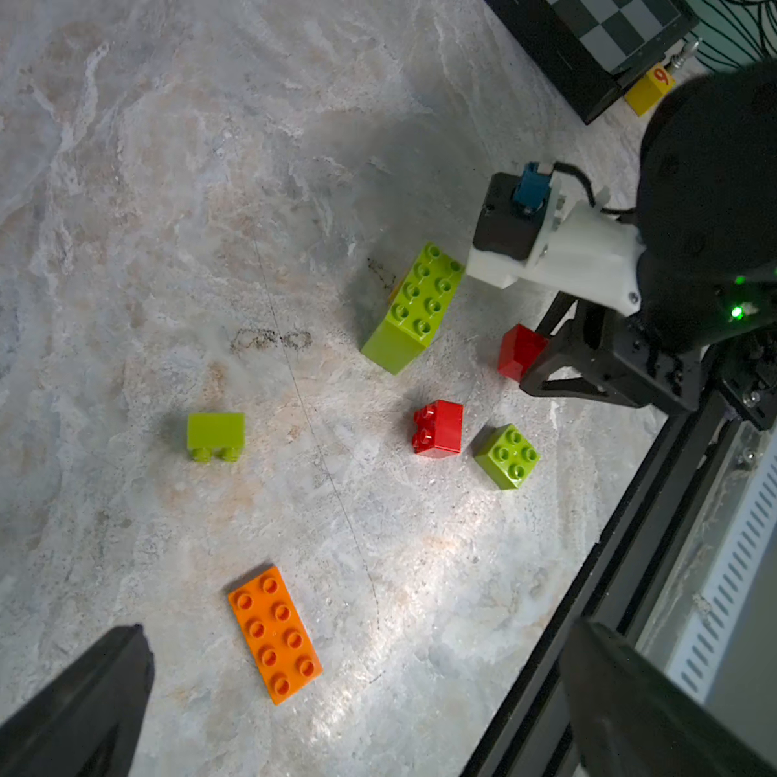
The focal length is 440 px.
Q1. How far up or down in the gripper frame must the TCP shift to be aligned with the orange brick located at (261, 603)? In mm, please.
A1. In gripper coordinates, the vertical correction needed to align with the orange brick located at (261, 603) is 130 millimeters down.

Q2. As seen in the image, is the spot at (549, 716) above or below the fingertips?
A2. The spot at (549, 716) appears below the fingertips in the image.

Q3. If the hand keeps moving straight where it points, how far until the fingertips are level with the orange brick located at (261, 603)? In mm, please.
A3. 115 millimeters more.

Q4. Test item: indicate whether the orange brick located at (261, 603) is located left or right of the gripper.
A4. From what I can see, left.

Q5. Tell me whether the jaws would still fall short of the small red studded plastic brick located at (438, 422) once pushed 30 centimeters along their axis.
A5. Nope.

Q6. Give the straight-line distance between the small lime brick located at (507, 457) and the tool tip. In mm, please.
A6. About 240 millimeters from the small lime brick located at (507, 457).

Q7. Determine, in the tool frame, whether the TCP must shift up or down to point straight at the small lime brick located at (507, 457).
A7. In the gripper frame, pointing straight at the small lime brick located at (507, 457) requires the gripper to move down.

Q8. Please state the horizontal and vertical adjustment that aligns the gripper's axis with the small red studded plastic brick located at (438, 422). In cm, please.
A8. To line the gripper up with the small red studded plastic brick located at (438, 422) in its own frame, it should move 5.6 centimeters to the right and 5.8 centimeters down.

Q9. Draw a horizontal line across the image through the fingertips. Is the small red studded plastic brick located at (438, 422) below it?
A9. Nope.

